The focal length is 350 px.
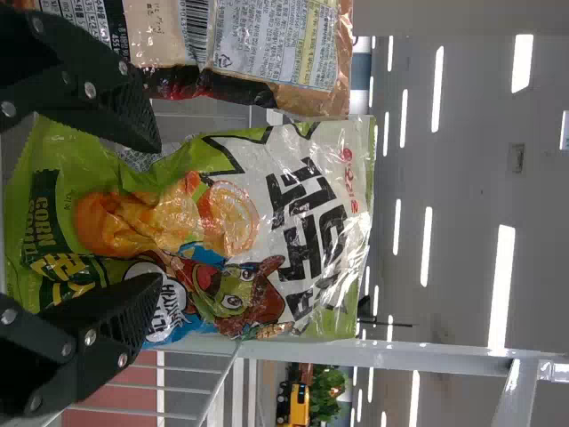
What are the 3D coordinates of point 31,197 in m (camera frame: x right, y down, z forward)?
(-0.129, -0.007, 0.174)

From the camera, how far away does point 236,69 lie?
20.5cm

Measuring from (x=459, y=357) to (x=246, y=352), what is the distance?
0.501 feet

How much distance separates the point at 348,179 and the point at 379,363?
138mm

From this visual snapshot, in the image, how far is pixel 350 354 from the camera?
0.257m

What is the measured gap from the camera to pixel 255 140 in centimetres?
20.7

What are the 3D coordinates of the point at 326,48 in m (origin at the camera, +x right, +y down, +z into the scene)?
(0.024, -0.102, 0.217)

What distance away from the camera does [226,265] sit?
0.196 metres

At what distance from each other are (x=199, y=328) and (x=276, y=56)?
0.167 metres

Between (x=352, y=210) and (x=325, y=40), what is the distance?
109 mm

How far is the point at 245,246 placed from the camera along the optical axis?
19.6cm

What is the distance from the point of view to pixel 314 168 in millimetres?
219

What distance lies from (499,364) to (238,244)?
0.655 feet

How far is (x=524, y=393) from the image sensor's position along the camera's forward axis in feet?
0.657

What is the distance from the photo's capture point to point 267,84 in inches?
8.51

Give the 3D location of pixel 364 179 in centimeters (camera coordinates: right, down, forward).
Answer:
(5.3, -2.2, 24.3)

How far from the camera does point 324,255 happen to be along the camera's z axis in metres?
0.225

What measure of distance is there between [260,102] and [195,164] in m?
0.071
